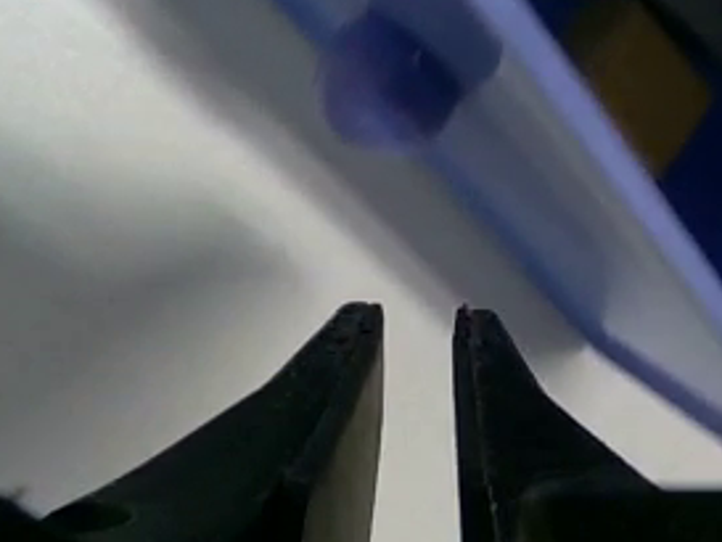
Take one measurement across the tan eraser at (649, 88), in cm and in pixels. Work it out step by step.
Actual span: about 3.3 cm
Edges: (590, 9), (687, 138)
Span in pixels = sqrt((687 - 590)^2 + (138 - 9)^2) = 161 px
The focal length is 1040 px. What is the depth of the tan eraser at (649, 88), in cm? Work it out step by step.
Depth = focal length * actual span / span in pixels = 1040 * 3.3 / 161 = 21.3 cm
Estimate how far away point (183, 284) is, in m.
0.177
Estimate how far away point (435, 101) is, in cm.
13.7
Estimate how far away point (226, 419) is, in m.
0.100
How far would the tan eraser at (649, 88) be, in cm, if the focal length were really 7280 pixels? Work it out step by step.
Depth = focal length * actual span / span in pixels = 7280 * 3.3 / 161 = 149.2 cm
